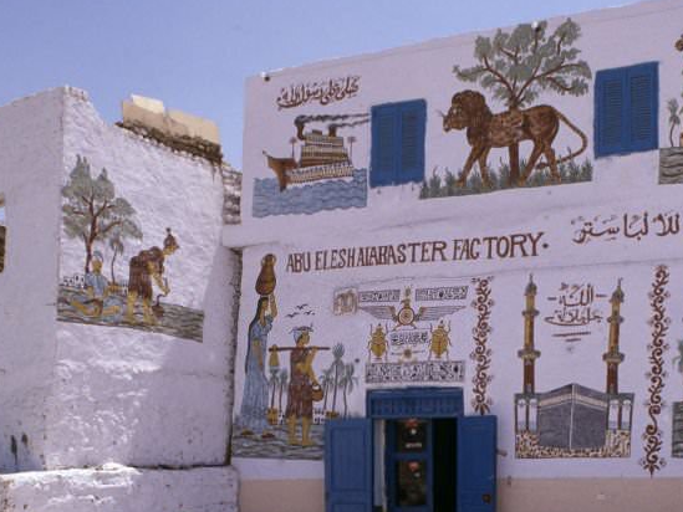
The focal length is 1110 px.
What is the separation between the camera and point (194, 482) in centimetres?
1408

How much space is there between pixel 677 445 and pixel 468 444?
2399mm

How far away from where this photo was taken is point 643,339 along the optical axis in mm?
12365

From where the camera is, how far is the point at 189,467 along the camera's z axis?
14.3 m

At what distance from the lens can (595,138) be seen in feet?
42.9

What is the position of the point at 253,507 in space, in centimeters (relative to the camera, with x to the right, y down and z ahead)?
(-117, 333, 1455)

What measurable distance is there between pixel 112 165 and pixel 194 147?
203cm

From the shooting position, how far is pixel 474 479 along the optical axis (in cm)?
1289

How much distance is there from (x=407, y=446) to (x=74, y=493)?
4209mm

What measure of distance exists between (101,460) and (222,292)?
3.05 meters

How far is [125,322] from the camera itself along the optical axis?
45.0 ft

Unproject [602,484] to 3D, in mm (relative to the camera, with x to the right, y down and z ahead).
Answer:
(2915, 2546, 12293)

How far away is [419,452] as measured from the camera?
14.0m

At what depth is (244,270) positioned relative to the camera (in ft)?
49.9

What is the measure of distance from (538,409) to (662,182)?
295 cm

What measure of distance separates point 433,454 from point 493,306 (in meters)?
2.21

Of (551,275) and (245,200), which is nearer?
(551,275)

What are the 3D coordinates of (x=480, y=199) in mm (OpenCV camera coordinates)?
(1708, -691, 13683)

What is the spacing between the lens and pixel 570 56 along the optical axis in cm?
1338
